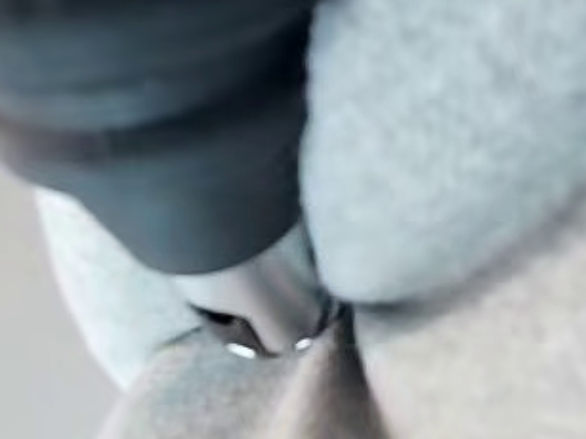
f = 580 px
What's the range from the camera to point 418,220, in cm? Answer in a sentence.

Relative to the camera, point 418,220 sits at a depth of 7 centimeters.

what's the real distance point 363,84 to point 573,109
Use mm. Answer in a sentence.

distance from point 363,84 to point 573,109 is roughly 23 millimeters

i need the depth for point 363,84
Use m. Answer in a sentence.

The range from the camera to point 363,84 is 0.07 meters.

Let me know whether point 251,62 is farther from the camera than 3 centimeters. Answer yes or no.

yes

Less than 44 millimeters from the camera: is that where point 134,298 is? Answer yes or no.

no

